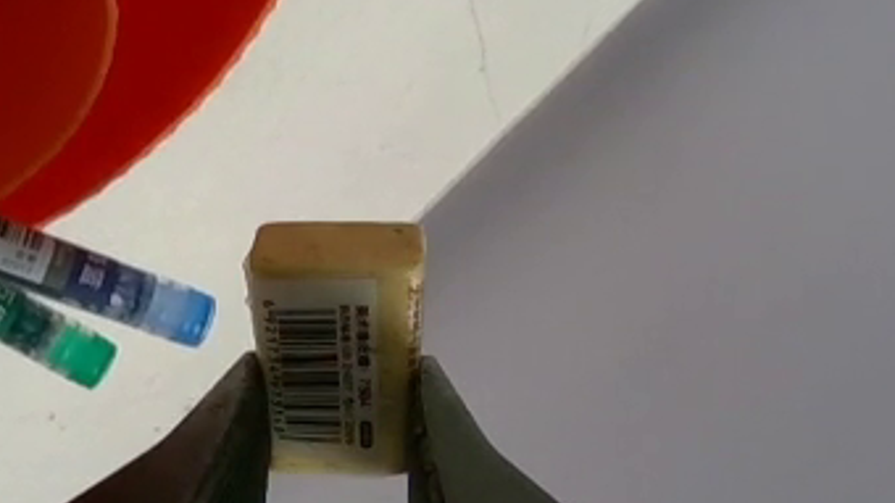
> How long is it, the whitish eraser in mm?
34 millimeters
